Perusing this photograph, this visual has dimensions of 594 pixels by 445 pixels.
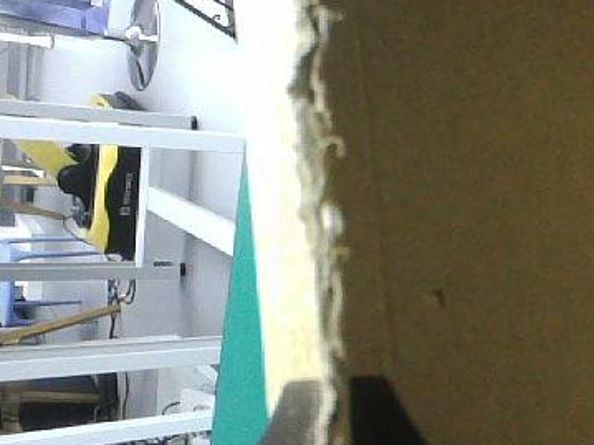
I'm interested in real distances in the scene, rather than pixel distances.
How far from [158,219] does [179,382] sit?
29.15 inches

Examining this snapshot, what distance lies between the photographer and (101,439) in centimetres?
204.5

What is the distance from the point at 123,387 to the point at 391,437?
11.540ft

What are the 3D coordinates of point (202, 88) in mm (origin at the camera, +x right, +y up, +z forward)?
(-340, 486, 2976)

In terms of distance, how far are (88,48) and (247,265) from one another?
12.318 ft

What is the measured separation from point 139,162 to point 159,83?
0.422 meters

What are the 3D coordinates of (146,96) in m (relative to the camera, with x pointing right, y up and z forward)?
(-0.644, 0.541, 3.547)

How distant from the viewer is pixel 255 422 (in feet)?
2.009

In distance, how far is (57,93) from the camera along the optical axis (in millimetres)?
4288

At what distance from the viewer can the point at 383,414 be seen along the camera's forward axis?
0.102 metres

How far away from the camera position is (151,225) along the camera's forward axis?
3.173 meters

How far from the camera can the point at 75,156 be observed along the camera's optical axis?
353.1 centimetres

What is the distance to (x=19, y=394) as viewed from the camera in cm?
326.6

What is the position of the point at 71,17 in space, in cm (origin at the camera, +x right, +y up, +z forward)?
(-60.5, 55.5, 224.8)

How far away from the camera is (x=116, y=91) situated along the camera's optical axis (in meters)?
3.817

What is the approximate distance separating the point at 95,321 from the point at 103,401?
381mm

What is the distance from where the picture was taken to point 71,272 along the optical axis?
320.0 cm
